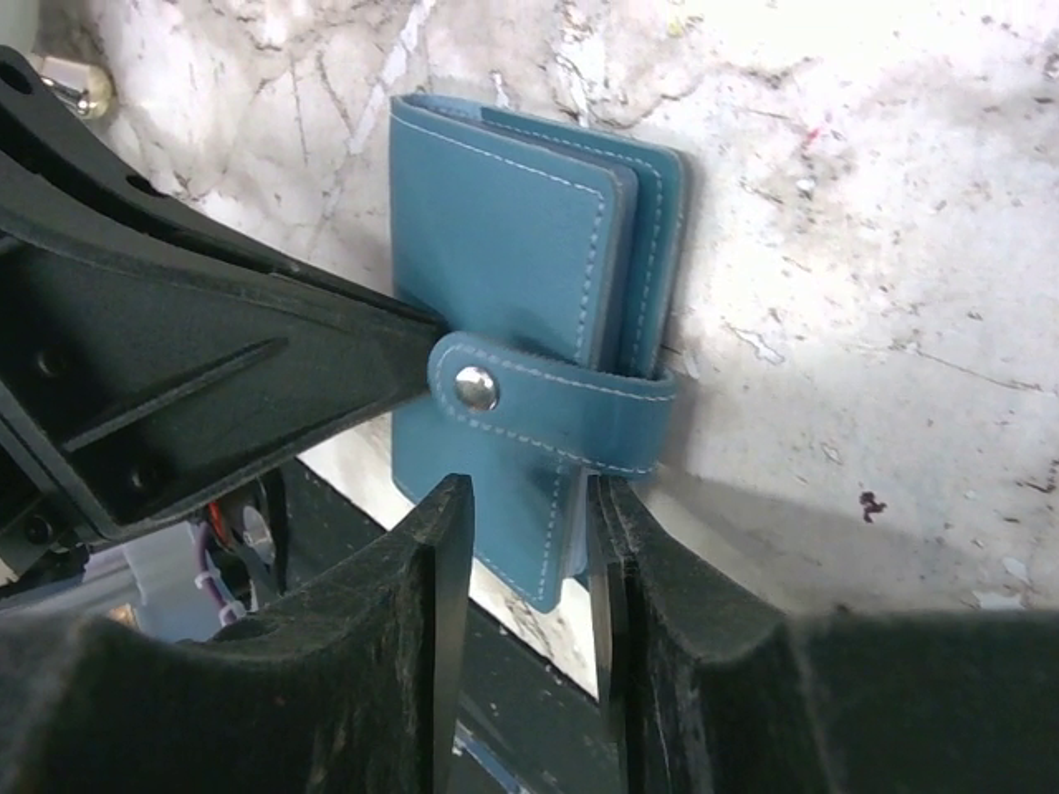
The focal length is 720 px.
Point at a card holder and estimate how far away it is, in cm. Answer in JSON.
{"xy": [536, 205], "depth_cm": 13.2}
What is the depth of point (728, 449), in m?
0.140
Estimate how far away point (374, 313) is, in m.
0.153
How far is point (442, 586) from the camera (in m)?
0.103
